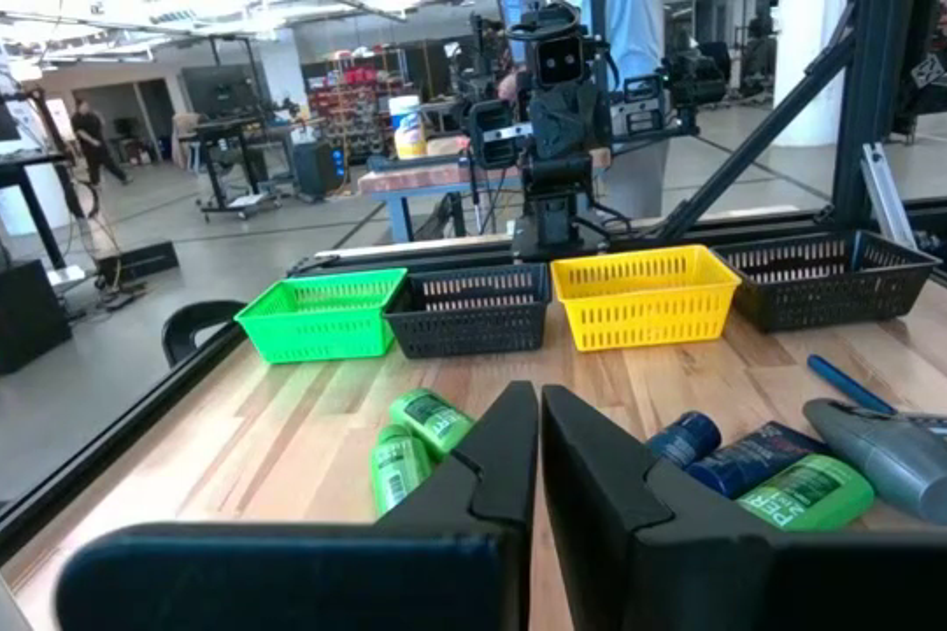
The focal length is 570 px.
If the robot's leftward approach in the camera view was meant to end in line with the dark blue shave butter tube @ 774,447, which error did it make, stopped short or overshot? Overshot
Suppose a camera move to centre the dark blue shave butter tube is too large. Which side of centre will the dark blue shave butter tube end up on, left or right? Left
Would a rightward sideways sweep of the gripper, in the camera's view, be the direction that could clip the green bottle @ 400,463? No
